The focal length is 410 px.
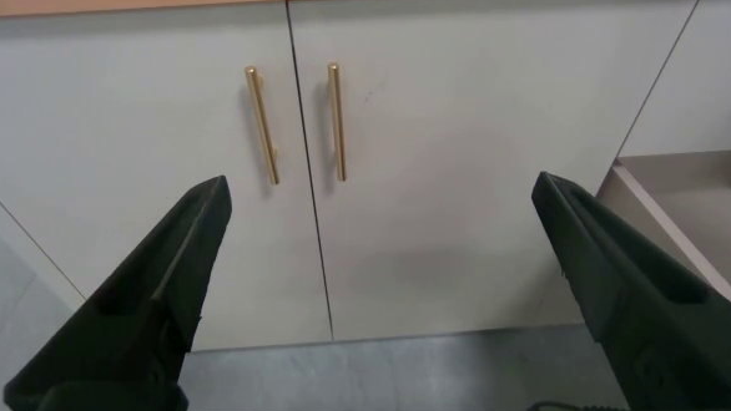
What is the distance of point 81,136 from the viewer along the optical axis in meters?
0.427

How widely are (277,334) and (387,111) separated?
51.4cm

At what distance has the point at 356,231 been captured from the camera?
591 millimetres

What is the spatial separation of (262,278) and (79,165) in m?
0.299

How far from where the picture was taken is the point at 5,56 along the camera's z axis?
36.1 centimetres

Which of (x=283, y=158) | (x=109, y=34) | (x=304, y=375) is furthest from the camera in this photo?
(x=304, y=375)

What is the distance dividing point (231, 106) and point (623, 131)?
1.557 feet

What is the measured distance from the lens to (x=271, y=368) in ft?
2.937

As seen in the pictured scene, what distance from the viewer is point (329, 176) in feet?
1.678

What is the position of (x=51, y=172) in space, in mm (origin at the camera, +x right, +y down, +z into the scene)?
(-360, -38, 453)

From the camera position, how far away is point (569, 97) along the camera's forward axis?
1.548ft

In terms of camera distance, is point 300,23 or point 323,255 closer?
point 300,23

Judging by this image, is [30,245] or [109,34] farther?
[30,245]

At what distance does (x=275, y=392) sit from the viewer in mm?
859

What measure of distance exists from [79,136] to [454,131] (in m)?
0.417

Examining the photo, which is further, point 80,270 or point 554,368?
point 554,368

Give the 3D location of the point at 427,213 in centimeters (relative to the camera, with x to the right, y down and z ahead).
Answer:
(8.6, 1.2, 58.2)

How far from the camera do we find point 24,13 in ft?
1.094

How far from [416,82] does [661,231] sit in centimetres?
35.9

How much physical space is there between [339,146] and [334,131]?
0.065 feet

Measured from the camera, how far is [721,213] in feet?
2.436

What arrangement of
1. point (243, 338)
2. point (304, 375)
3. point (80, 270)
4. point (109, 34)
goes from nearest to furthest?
point (109, 34)
point (80, 270)
point (243, 338)
point (304, 375)

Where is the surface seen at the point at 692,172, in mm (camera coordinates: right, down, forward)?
(545, -55, 690)
